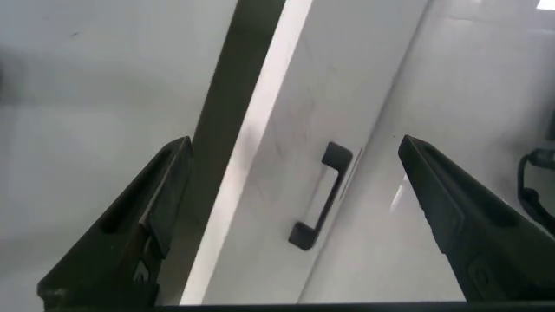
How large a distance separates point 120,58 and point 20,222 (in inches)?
3.69

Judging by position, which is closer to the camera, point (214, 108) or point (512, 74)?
point (214, 108)

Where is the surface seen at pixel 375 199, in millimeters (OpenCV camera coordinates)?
(232, 93, 648)

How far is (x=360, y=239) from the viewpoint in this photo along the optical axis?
26.07 inches

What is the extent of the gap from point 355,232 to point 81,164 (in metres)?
0.621

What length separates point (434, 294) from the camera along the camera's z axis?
580 millimetres

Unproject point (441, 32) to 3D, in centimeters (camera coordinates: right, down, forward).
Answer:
(35.9, -27.2, 60.1)

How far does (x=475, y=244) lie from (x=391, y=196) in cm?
59.2

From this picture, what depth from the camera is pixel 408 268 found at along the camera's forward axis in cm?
60.6

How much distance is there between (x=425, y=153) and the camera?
11.2cm

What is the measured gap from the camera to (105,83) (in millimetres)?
142

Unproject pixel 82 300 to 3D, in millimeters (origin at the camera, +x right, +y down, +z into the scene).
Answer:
(-42, 31, 61)

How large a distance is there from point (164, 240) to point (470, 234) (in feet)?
0.311

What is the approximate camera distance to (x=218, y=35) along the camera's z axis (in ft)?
0.598

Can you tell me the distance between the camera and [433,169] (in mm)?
104

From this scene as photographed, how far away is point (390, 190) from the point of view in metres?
0.634

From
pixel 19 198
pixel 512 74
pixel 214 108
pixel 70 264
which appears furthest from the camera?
pixel 512 74

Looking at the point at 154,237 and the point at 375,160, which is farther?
the point at 375,160

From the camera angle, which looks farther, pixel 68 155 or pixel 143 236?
pixel 68 155

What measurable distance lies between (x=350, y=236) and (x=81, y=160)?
625 millimetres

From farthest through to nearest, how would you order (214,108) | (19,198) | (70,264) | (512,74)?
(512,74), (214,108), (19,198), (70,264)

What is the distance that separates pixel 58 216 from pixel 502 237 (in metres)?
0.191

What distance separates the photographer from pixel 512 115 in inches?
21.30
